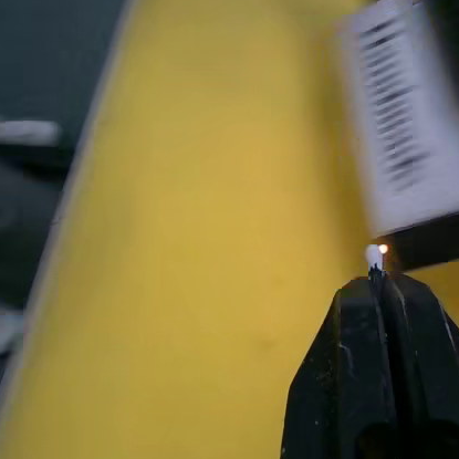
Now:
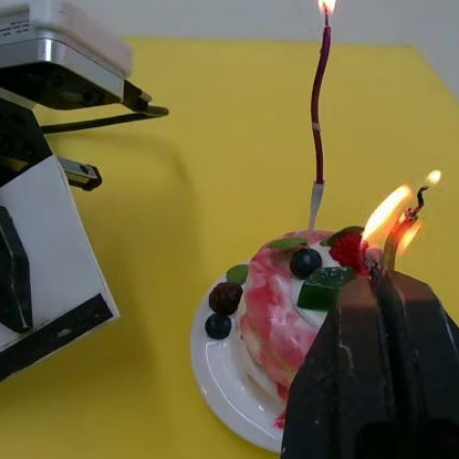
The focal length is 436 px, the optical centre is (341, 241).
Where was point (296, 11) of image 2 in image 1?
out of view
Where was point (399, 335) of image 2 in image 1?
on the gripper
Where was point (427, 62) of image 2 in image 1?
out of view
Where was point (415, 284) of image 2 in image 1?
on the gripper
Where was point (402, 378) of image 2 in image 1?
on the gripper
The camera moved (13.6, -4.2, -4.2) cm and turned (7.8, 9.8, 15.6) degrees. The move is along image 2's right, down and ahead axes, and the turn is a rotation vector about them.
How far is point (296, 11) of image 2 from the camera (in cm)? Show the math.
In image 1: out of view, so can't triangulate
Estimated depth: about 53.7 cm
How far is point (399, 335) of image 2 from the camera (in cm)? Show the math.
In image 1: it moves with the camera, so can't triangulate
Estimated depth: about 7.4 cm
